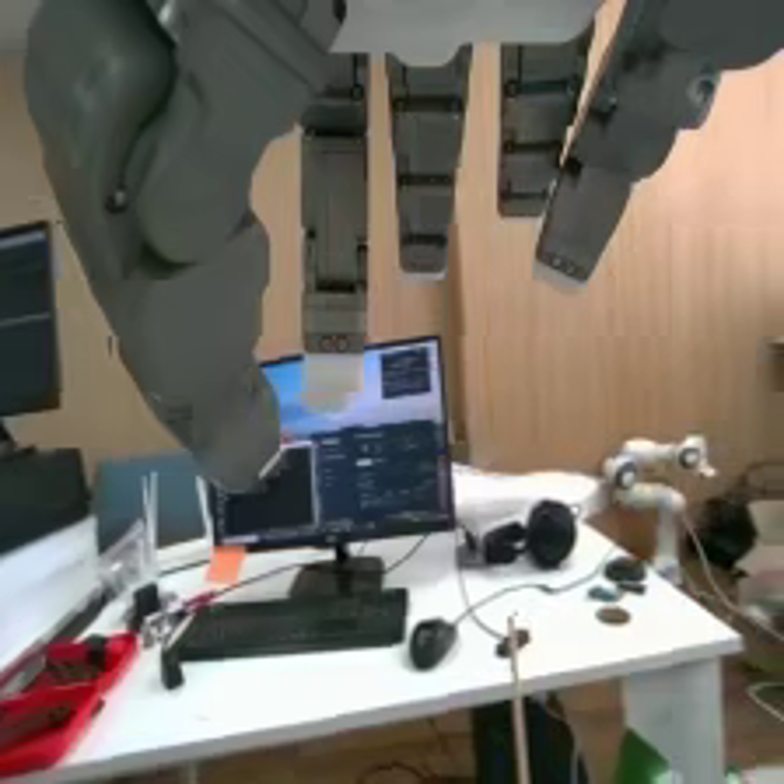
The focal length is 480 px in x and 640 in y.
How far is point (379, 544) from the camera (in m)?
1.251
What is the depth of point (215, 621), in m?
0.954
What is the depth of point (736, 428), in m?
2.875
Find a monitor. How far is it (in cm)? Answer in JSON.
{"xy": [29, 323], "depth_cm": 106.1}
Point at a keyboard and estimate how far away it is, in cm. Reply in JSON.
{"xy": [323, 624], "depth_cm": 89.0}
